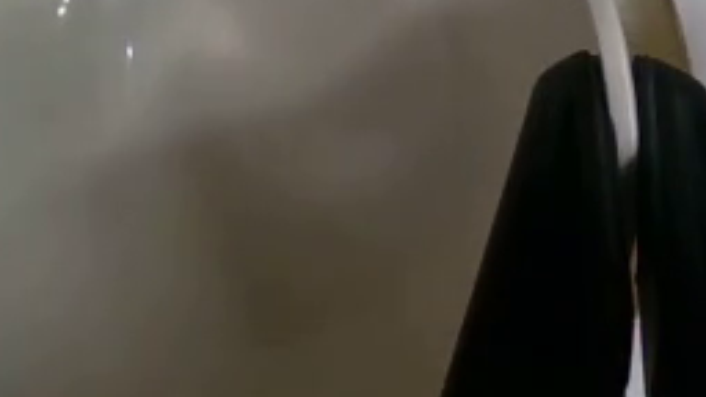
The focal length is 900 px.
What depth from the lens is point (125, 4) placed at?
0.187m

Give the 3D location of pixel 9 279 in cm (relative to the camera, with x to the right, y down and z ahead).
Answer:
(-6.3, 1.5, 19.0)

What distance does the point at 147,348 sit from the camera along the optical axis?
0.188 m

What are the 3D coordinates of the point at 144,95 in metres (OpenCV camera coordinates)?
(-0.040, -0.021, 0.193)

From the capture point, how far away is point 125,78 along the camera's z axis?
0.192 meters

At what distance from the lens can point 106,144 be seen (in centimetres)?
19.5

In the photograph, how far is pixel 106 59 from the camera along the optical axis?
0.626 ft

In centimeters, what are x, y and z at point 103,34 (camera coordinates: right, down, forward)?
(-4.8, -3.3, 18.9)

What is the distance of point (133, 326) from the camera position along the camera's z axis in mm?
190

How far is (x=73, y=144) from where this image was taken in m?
0.194

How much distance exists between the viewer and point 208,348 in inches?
7.41

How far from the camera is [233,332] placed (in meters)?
0.189
